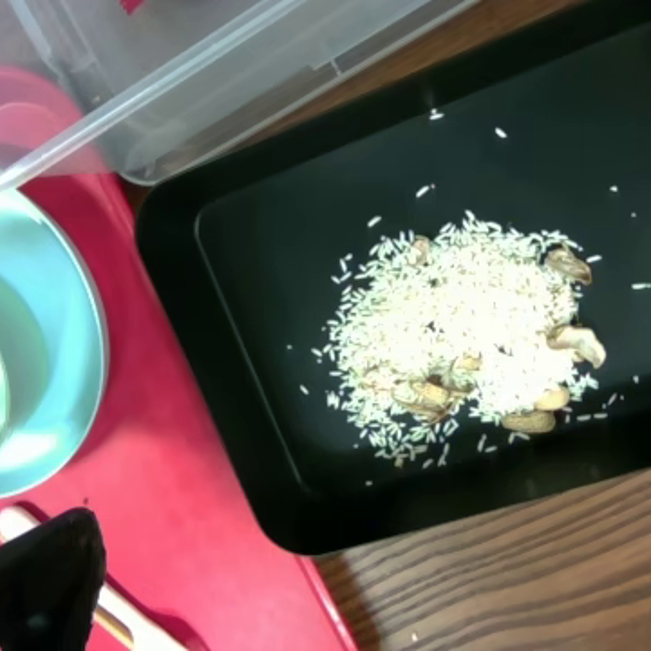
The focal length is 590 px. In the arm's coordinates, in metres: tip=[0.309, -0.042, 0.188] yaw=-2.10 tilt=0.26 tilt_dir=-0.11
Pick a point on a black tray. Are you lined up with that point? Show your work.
Black tray: at (644, 93)
Spot straight below the gripper: (428, 319)
Gap right in the picture ≈ 0.092 m
Gap up in the picture ≈ 0.101 m
Picture right, in the arm's axes = (cos(yaw), sin(yaw)) = (cos(-2.10), sin(-2.10)) = (-0.505, -0.863)
Picture up, in the arm's axes = (-sin(yaw), cos(yaw)) = (0.863, -0.505)
Move = gap right × picture right + gap up × picture up = 0.092 × (-0.505, -0.863) + 0.101 × (0.863, -0.505) = (0.041, -0.130) m
Goal = tip + move = (0.309, -0.042) + (0.041, -0.130) = (0.350, -0.172) m
Length of the move = √(0.041² + (-0.130)²) = 0.136 m
Lined up (within 0.02 m)? 0.136 ≥ 0.02, so no
